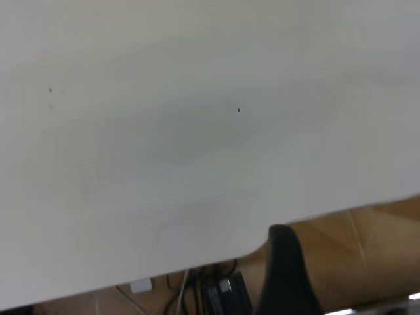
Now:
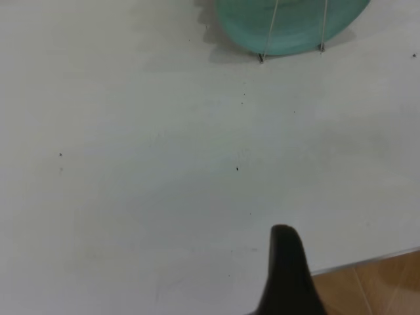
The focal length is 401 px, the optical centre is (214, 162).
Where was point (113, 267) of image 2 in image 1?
[113, 209]
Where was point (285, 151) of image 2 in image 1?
[289, 91]
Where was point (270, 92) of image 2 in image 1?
[275, 24]
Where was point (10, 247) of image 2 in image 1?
[8, 188]
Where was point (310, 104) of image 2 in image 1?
[317, 39]
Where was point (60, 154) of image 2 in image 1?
[50, 90]
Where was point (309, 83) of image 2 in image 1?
[318, 13]
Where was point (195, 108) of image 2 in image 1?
[194, 41]
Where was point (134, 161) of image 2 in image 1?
[130, 99]
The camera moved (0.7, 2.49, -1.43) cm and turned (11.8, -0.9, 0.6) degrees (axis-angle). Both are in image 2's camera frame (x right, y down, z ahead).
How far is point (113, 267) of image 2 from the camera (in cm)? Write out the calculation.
In image 1: (113, 209)
Lens distortion: small
With the camera's turn undone = (113, 209) rotated by (-11.8, 0.9, -0.6) degrees = (116, 297)
Parallax in y = 297 − 267 = 30 px
Pixels from centre = 297 − 162 = 135 px
Depth = (focal length × move down − pixels from centre × move ahead) ÷ parallax = (401 × 2.49 − 135 × (-1.43)) ÷ 30 = (998.49 − (-193.05)) ÷ 30 = 1191.54 ÷ 30 = 39.7 cm
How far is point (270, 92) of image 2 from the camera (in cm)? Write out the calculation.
In image 1: (275, 24)
Lens distortion: small
With the camera's turn undone = (275, 24) rotated by (-11.8, 0.9, -0.6) degrees = (277, 111)
Parallax in y = 111 − 92 = 19 px
Pixels from centre = 111 − 162 = -51 px
Depth = (focal length × move down − pixels from centre × move ahead) ÷ parallax = (401 × 2.49 − (-51) × (-1.43)) ÷ 19 = (998.49 − 72.93) ÷ 19 = 925.56 ÷ 19 = 48.7 cm
